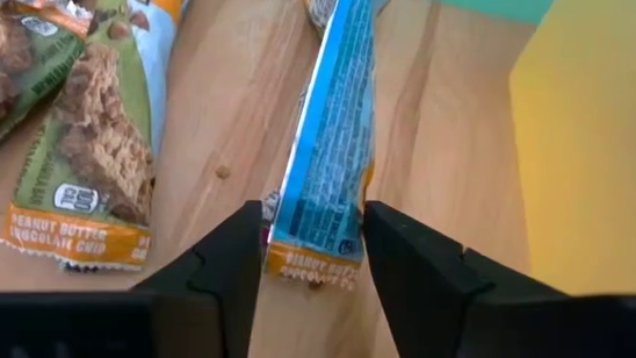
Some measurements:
> Point to a blue granola bar.
(329,166)
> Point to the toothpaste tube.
I don't see any toothpaste tube in this image.
